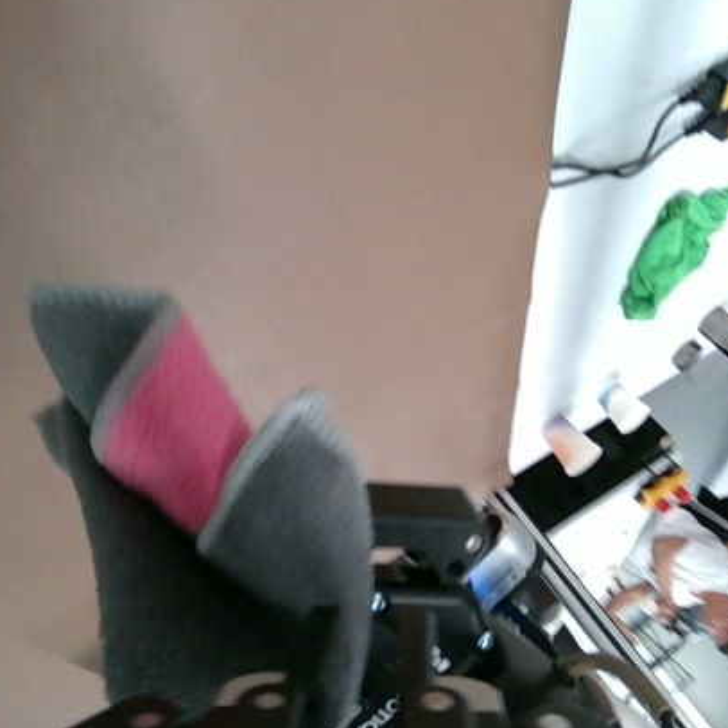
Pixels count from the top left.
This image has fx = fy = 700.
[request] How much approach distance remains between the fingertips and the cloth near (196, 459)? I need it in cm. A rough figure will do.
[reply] 1 centimetre
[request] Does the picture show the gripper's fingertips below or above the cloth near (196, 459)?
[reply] below
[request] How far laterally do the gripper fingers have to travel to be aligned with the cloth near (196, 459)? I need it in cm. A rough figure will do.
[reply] 4 centimetres left
